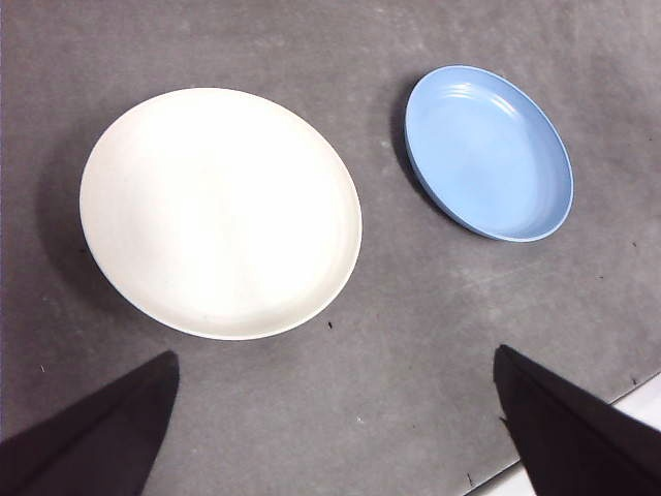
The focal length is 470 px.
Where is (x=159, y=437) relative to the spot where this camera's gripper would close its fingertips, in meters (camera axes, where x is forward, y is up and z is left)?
(-0.010, -0.016, 0.044)

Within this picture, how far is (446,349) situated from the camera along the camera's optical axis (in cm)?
39.8

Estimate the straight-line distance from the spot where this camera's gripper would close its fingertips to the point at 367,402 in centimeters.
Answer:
25.0

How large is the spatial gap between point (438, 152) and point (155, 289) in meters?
0.300

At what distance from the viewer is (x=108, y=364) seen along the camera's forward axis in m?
0.301

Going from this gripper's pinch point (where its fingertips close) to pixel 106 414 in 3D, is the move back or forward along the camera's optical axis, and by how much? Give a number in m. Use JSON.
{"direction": "back", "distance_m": 0.032}

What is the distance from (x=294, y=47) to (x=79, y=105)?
0.203 m

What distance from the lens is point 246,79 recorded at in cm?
42.0

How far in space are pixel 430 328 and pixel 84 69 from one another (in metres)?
0.346

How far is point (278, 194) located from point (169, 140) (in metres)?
0.092

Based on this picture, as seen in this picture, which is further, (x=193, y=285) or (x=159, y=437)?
(x=193, y=285)

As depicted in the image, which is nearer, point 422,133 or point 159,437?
point 159,437

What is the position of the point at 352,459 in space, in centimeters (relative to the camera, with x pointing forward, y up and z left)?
(33.7, -15.1, -1.0)

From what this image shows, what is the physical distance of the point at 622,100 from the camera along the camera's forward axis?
2.109 feet

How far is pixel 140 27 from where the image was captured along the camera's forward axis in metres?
0.398

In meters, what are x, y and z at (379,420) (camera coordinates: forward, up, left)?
(0.355, -0.129, -0.031)

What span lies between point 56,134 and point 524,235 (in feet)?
1.350

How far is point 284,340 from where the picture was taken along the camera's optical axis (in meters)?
0.350

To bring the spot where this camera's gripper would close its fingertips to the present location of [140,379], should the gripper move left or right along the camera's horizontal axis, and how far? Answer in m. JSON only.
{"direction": "left", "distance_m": 0.044}

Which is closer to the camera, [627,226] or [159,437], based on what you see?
[159,437]

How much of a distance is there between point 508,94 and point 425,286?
0.878 feet

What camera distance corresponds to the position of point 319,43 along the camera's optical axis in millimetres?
469

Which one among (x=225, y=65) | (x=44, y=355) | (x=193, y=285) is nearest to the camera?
(x=44, y=355)

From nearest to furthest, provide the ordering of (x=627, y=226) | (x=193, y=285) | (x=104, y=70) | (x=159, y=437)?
(x=159, y=437) → (x=193, y=285) → (x=104, y=70) → (x=627, y=226)

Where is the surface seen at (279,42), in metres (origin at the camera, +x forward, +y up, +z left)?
(0.450, 0.197, 0.056)

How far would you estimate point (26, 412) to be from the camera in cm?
27.5

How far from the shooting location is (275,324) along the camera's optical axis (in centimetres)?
33.3
